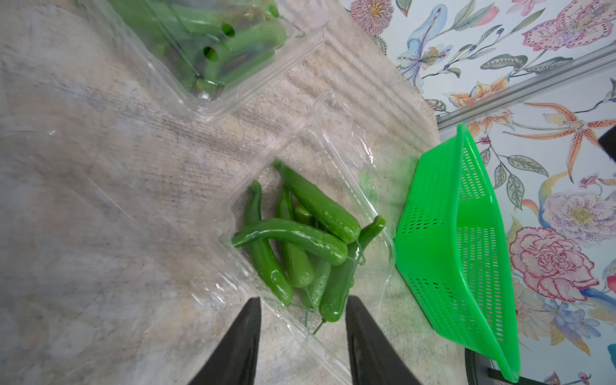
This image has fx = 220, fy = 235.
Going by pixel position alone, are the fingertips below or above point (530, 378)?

Above.

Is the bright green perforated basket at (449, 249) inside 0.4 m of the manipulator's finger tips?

Yes.

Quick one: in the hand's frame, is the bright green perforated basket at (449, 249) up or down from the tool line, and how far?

Down by 0.082 m.

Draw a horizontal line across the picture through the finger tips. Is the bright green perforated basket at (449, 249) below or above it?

Above.

